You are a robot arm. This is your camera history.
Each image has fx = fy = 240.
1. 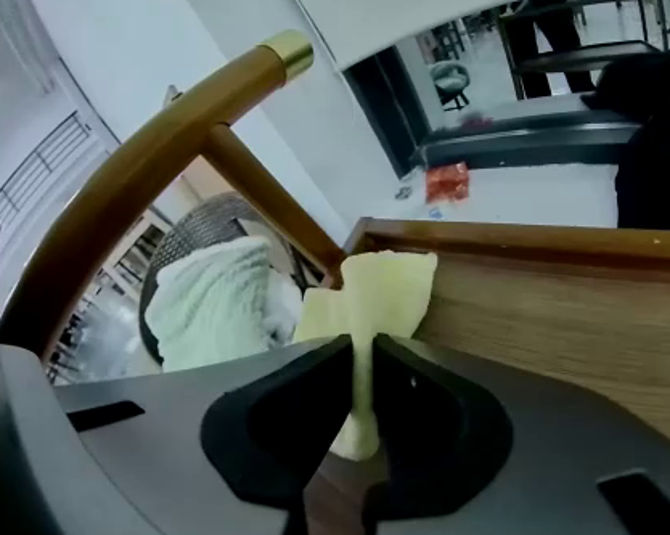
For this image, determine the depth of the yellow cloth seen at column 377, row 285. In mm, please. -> 114 mm.
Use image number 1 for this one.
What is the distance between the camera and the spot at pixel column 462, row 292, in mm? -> 109 mm.
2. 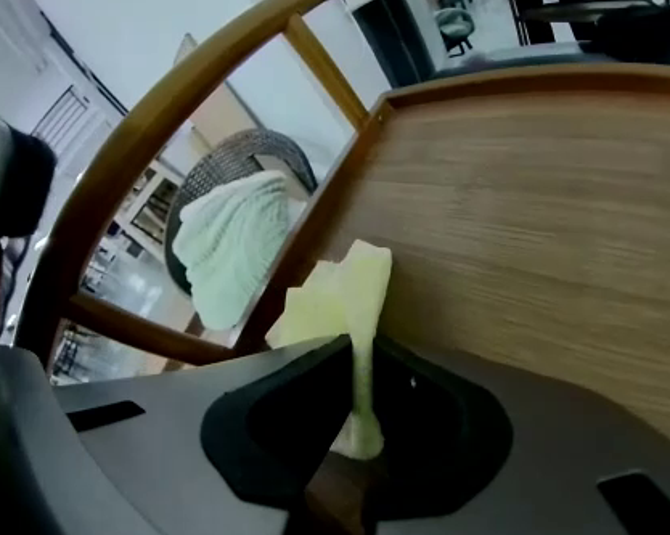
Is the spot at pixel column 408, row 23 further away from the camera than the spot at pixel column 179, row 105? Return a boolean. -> True
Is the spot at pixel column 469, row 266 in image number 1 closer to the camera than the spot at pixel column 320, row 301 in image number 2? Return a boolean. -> True
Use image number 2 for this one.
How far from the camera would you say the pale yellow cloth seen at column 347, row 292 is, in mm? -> 118 mm.
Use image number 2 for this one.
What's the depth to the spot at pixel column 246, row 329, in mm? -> 163 mm.
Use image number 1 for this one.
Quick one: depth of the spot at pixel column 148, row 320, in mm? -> 562 mm.
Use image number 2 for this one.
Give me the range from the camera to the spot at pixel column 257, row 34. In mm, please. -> 109 mm.
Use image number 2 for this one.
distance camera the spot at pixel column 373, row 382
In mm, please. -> 108 mm.
